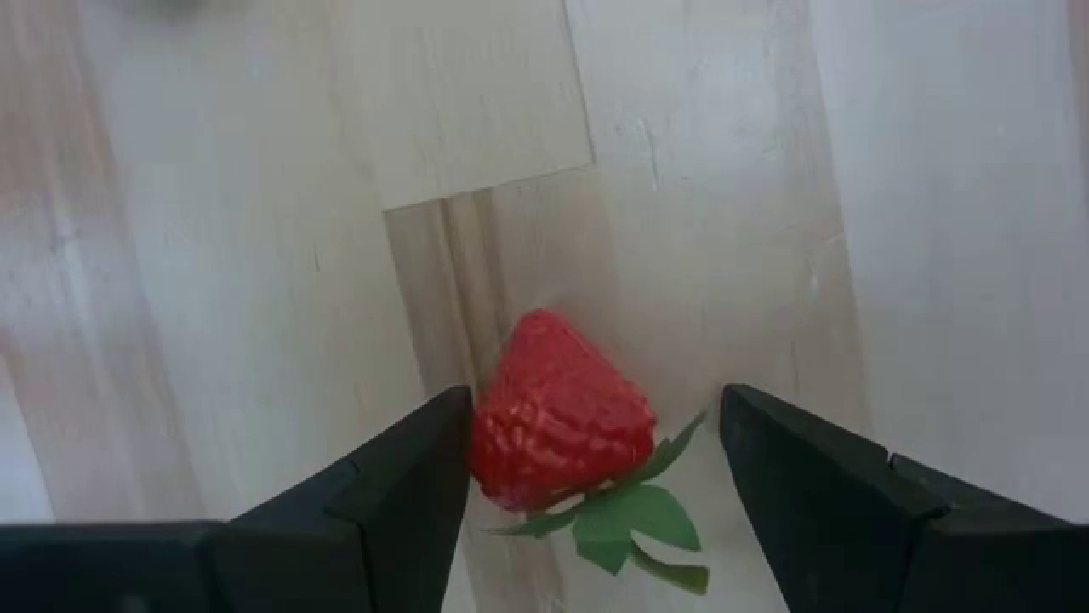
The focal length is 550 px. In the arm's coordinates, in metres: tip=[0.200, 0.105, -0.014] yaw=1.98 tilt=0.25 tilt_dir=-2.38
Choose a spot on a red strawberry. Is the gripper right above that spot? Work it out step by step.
Red strawberry: at (565, 418)
Where the gripper would land: (600, 404)
Error right in the image ≈ -0.006 m
Error up in the image ≈ 0.001 m
Image right, in the arm's axes = (cos(yaw), sin(yaw)) = (cos(1.98), sin(1.98)) = (-0.398, 0.917)
Image up, in the arm's axes = (-sin(yaw), cos(yaw)) = (-0.917, -0.398)
Move = error right × image right + error up × image up = -0.006 × (-0.398, 0.917) + 0.001 × (-0.917, -0.398) = (0.001, -0.006) m
Target = tip + move = (0.200, 0.105) + (0.001, -0.006) = (0.201, 0.099) m
Distance to move = √(0.001² + (-0.006)²) = 0.006 m
Lined up (within 0.02 m)? 0.006 < 0.02, so yes
